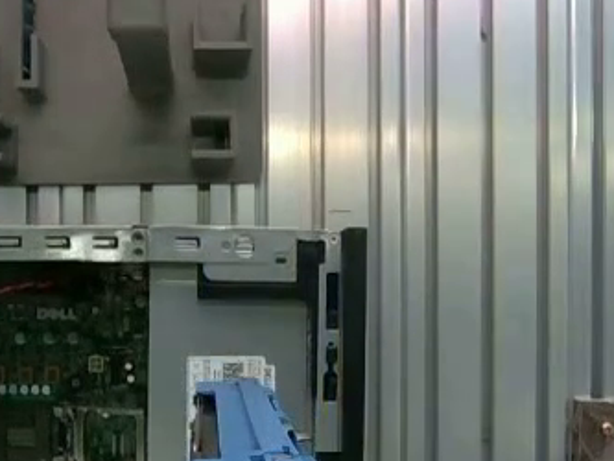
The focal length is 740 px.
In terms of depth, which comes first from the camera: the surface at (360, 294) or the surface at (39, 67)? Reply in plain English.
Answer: Weighing the surface at (360, 294) against the surface at (39, 67) for camera distance, the nearer is the surface at (360, 294).
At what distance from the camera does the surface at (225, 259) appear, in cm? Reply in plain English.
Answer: In camera coordinates, the surface at (225, 259) has a depth of 33.7 cm.
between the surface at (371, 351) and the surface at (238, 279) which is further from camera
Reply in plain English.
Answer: Between the surface at (371, 351) and the surface at (238, 279), the greater distance from the camera belongs to the surface at (371, 351).
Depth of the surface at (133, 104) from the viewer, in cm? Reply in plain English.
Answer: The distance from the camera to the surface at (133, 104) is 50.1 cm.
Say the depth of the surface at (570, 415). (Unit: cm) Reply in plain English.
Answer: The distance between the lens and the surface at (570, 415) is 53.8 cm.
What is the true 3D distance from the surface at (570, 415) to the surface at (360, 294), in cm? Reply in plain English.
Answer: Measured point to point, the surface at (570, 415) and the surface at (360, 294) are 27.0 cm apart.
